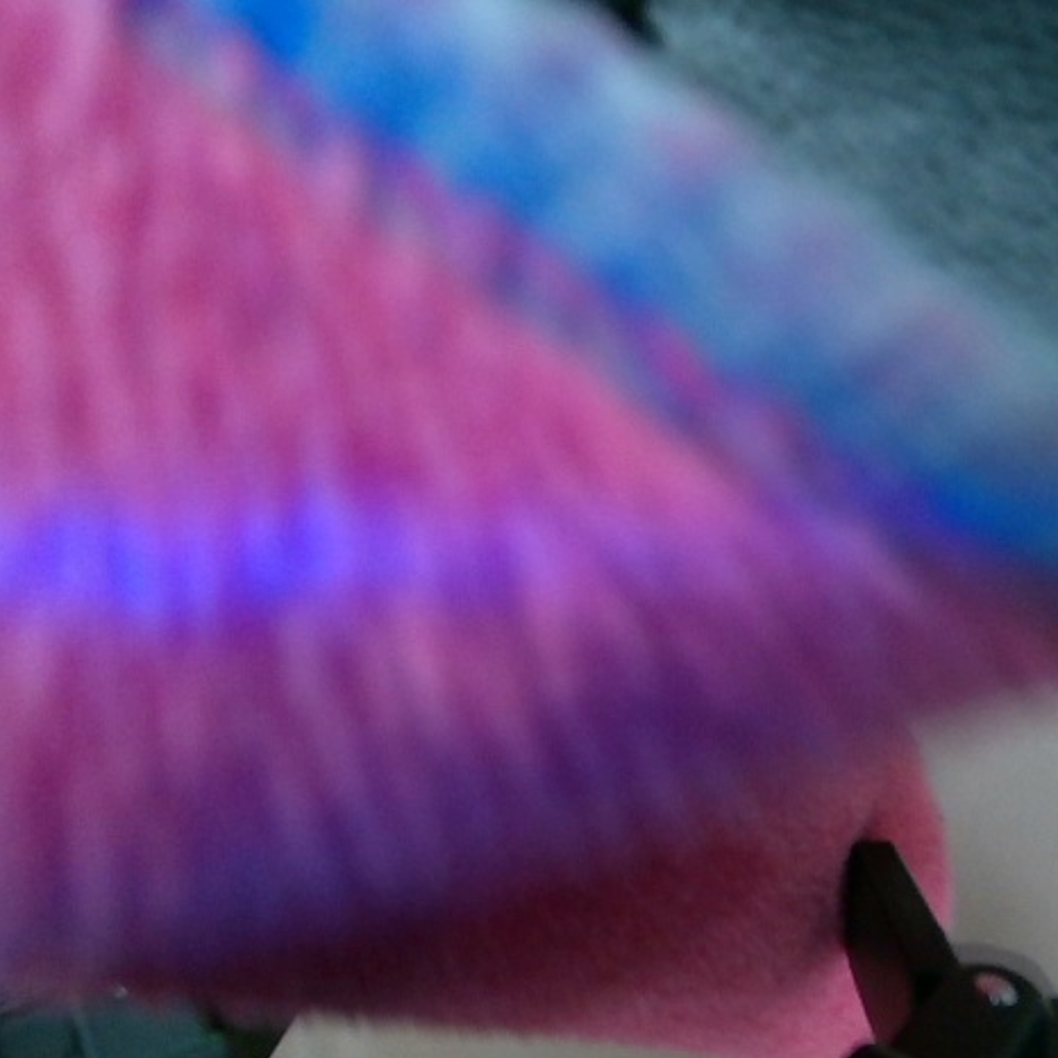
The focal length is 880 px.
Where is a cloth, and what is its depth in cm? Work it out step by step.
Position in the image: (482, 496)
Edges: (571, 1031), (667, 59)
Size in the image = √((667 - 571)² + (1031 - 59)²) = 977 px
Actual size ≈ 15.3 cm
Distance = focal length · actual size / size in the image = 880 · 15.3 / 977 = 13.8 cm
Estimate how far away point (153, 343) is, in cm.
12.0
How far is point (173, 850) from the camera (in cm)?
11.4
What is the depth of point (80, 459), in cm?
11.8
